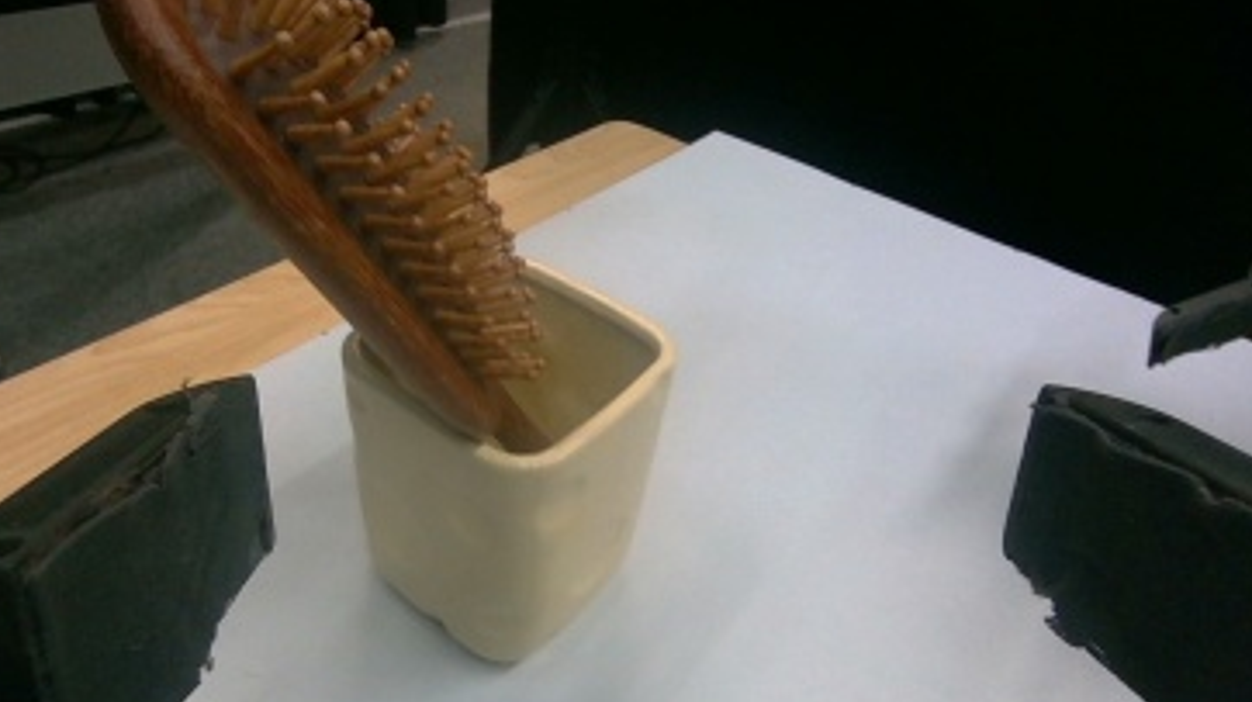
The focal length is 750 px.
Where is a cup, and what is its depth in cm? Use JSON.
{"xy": [506, 465], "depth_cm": 19.3}
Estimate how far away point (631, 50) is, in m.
1.42
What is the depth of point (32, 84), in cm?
136.4
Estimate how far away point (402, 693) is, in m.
0.26
